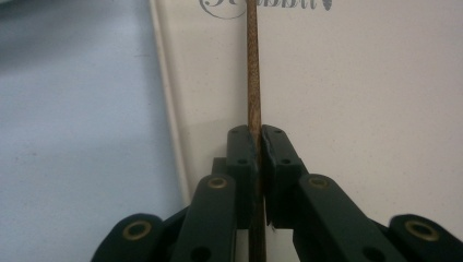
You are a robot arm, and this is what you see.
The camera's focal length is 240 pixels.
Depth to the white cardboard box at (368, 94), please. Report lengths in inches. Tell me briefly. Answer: It's roughly 6.1 in from the lens.
